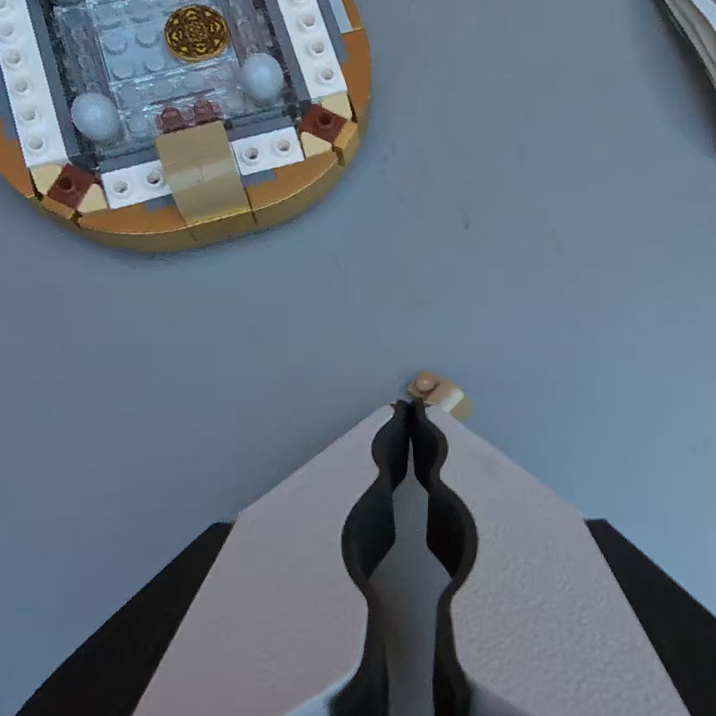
* **measured depth of the spot at (256, 606):** 3.1 inches.
* **farther one between the spot at (702, 388) and the spot at (540, 660):** The spot at (702, 388).
* **camera-to-spot at (427, 608) distance:** 5.6 inches.
